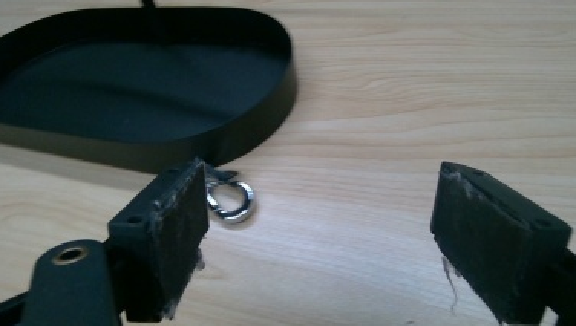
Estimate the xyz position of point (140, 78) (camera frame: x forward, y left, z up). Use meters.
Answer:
(0.285, 0.125, 0.071)

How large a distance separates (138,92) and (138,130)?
49 millimetres

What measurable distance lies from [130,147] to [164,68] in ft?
0.405

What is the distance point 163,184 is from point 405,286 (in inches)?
4.38

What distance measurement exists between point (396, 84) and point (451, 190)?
16.1 centimetres

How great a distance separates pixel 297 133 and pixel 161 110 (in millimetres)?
109

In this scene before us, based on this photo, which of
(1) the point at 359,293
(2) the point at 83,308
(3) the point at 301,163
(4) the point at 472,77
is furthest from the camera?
(4) the point at 472,77

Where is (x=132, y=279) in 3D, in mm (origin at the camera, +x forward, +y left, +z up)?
(68, 32, -24)

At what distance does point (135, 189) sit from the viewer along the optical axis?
0.667 ft

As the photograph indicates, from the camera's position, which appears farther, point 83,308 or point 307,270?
point 307,270

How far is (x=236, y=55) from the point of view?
28.2 centimetres

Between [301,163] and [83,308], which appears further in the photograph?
[301,163]

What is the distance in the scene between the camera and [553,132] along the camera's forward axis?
0.185 meters

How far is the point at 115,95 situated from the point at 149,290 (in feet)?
0.813

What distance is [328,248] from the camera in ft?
0.521

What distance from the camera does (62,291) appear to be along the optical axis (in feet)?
0.182

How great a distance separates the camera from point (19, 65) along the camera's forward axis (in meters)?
0.329

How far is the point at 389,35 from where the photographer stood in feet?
0.903

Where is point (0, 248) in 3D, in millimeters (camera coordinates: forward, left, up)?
(189, 163, -49)

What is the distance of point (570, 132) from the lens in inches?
7.20

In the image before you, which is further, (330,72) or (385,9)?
(385,9)

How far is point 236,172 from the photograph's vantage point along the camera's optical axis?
199 millimetres

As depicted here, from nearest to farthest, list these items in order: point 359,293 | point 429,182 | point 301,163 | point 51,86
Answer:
point 359,293
point 429,182
point 301,163
point 51,86
